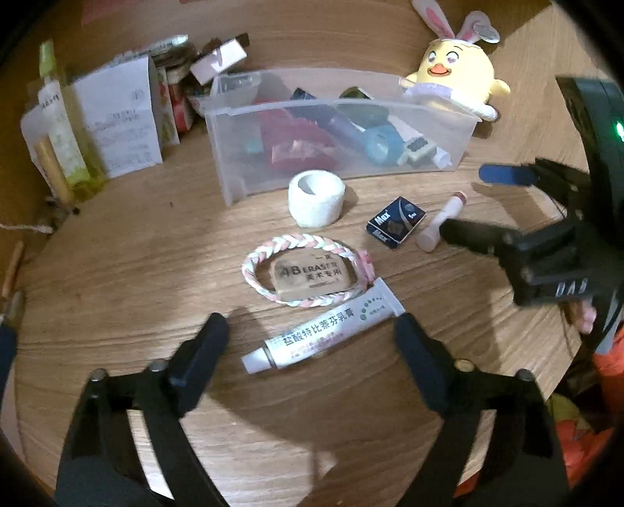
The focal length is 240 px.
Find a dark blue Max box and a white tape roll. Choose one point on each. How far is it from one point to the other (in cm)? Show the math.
Dark blue Max box: at (393, 224), depth ≈ 16.4 cm
White tape roll: at (312, 211), depth ≈ 15.5 cm
Offset in the image plane ≈ 5.8 cm
Depth offset = 16.4 - 15.5 = 0.9 cm
Straight-line distance = sqrt(offset in the image plane^2 + depth offset^2) = sqrt(5.8^2 + 0.9^2) = 5.9 cm
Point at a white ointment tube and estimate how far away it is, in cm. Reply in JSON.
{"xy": [378, 303], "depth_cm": 12.1}
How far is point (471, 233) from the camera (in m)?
0.12
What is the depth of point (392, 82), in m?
0.28
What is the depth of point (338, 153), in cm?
18.0
